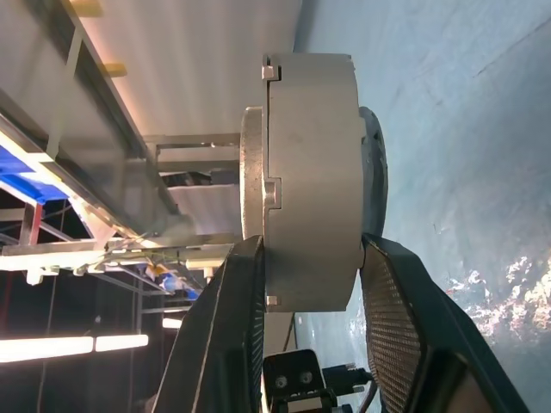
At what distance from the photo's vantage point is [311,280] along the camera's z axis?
95 millimetres

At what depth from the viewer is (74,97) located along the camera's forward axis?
0.573 m

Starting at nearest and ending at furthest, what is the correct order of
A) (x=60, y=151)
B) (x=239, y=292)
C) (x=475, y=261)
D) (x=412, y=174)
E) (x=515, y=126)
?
(x=239, y=292) → (x=515, y=126) → (x=475, y=261) → (x=412, y=174) → (x=60, y=151)

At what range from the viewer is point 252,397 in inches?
2.46

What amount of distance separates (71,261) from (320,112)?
1.052m

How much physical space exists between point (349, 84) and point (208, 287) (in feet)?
0.218

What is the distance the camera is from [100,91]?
713 millimetres

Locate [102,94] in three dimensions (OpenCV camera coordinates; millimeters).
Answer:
(-365, -243, 723)

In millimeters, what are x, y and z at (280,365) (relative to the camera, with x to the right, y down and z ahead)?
(6, 104, 222)

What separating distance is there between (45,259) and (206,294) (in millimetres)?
1061

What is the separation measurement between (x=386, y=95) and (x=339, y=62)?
0.693ft

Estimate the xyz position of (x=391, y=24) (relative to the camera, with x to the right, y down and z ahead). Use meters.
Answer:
(0.098, -0.150, 0.276)

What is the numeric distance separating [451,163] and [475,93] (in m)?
0.042

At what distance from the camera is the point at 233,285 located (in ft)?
0.235

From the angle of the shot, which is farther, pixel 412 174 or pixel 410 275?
pixel 412 174

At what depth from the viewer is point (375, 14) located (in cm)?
30.7

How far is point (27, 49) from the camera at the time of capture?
1.456 ft

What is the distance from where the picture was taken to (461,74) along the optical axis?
193 millimetres

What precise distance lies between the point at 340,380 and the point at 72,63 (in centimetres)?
59.8

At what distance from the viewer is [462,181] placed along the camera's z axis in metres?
0.195

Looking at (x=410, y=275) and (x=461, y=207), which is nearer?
(x=410, y=275)

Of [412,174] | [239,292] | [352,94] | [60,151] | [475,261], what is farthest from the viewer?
[60,151]
